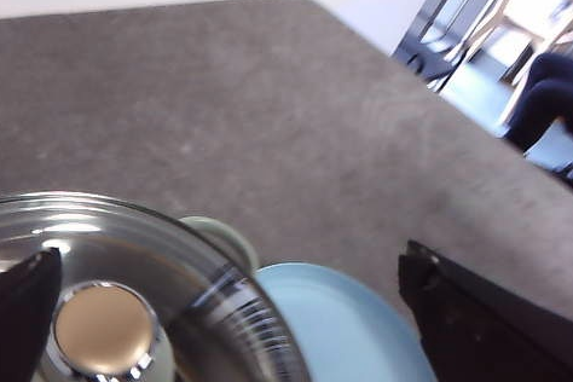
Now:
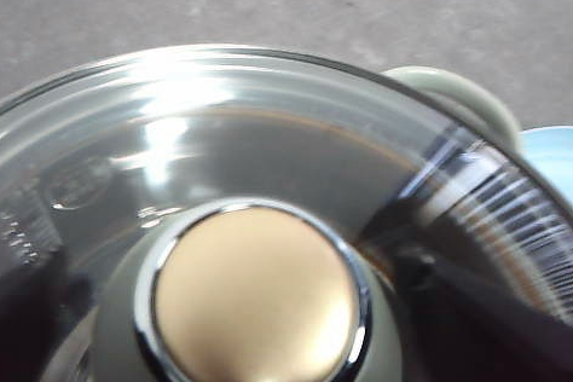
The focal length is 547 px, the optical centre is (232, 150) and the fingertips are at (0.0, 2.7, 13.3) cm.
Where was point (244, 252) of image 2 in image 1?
[100, 309]
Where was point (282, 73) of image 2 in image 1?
[120, 215]
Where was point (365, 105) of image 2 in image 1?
[174, 242]
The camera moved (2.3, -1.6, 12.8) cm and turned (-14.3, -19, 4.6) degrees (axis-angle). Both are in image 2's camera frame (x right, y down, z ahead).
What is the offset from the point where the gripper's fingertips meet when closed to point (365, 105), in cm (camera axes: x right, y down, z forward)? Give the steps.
In image 1: (174, 242)
Lens distortion: small
With the camera's turn undone = (174, 242) rotated by (14.3, 19, -4.6) degrees = (360, 101)
Disparity in x = 360 - 365 = -5 px, too small to triangulate
Depth ≈ 18.0 cm
Right of the camera = (x - centre x) * depth / focal length = (365 - 232) * 18.0 / 547 = 4.4 cm
Down from the camera = (y - centre y) * depth / focal length = (105 - 150) * 18.0 / 547 = -1.5 cm
Offset = (right, down, depth) - fingertips = (4.4, -1.5, 18.0) - (0.0, 2.7, 13.3) = (4.4, -4.2, 4.7) cm
If I closed now, would that point be between the fingertips? no
